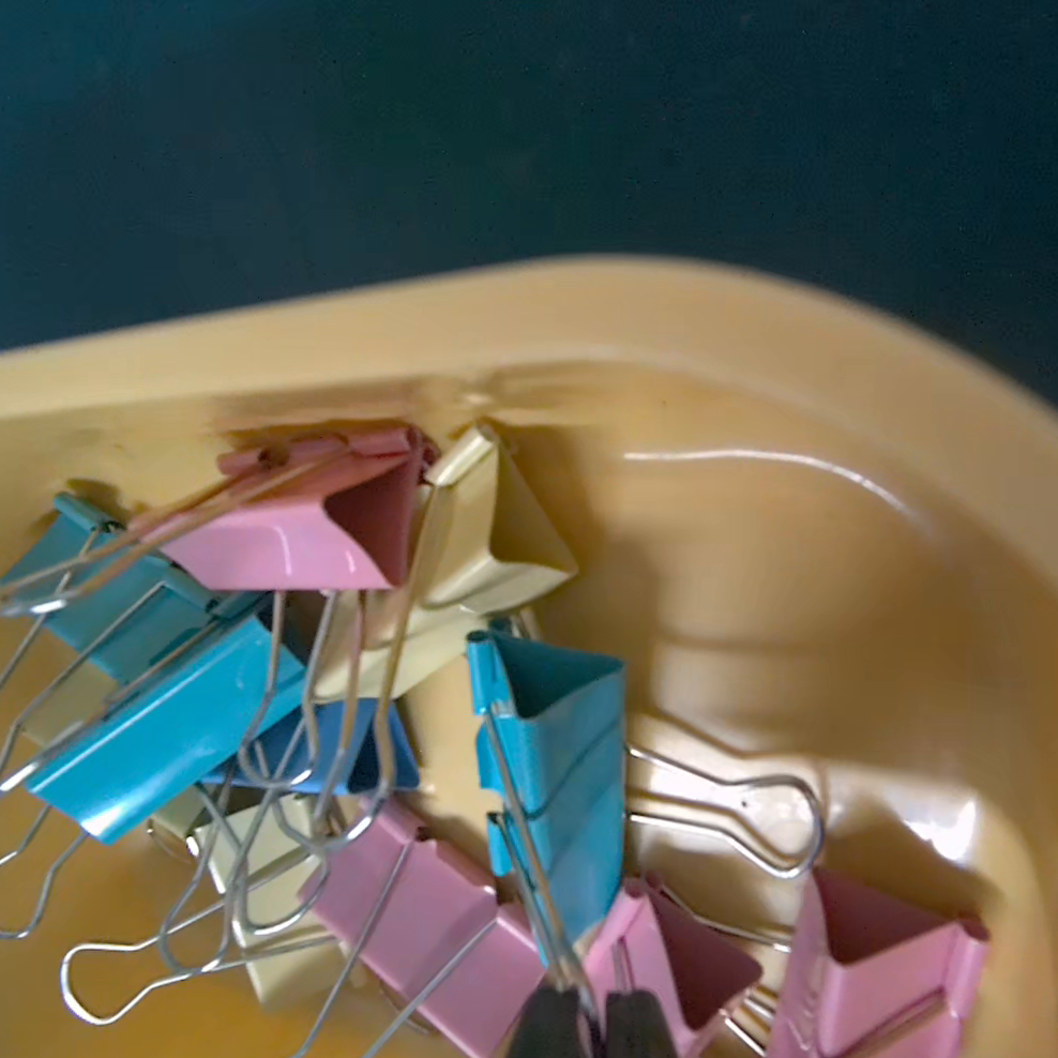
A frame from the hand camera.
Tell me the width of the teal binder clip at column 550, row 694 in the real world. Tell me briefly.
Around 2.4 cm, I'd say.
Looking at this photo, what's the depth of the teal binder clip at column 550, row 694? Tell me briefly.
Its depth is about 11.1 cm.
